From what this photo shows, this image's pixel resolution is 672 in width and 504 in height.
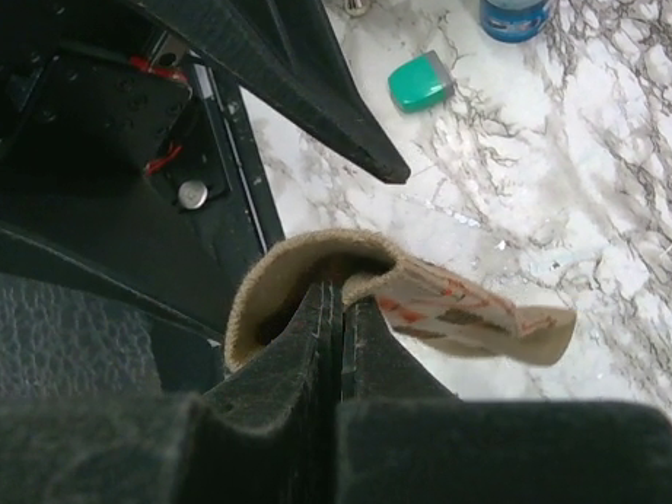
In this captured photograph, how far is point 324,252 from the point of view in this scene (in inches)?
5.51

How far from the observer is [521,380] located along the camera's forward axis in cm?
45.0

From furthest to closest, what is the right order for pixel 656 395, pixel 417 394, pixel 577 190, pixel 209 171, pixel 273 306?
pixel 209 171 → pixel 577 190 → pixel 656 395 → pixel 273 306 → pixel 417 394

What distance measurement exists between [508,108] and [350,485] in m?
0.516

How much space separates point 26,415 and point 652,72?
55.8 cm

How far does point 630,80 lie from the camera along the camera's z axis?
0.480 metres

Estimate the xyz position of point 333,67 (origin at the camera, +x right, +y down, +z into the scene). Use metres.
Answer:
(-0.001, -0.052, 0.158)

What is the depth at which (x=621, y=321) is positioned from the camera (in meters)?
0.440

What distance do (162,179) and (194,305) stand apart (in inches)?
16.94

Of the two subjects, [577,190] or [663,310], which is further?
[577,190]

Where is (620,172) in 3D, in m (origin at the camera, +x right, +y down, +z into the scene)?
(0.240, -0.067, 0.465)

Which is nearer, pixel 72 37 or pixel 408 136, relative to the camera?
pixel 72 37

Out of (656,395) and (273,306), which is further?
(656,395)

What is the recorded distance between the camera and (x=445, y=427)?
0.105 feet

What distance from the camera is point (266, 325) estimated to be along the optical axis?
0.502ft

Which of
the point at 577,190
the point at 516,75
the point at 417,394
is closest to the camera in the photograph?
the point at 417,394

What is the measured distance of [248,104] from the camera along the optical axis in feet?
1.876

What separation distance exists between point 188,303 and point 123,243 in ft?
0.086

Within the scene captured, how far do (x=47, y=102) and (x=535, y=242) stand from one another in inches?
15.62

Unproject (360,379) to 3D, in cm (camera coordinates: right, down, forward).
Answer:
(0.4, 1.8, 8.4)

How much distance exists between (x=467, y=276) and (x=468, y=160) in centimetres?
10.4

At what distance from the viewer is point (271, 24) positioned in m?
0.142

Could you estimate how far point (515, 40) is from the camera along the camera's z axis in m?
0.509
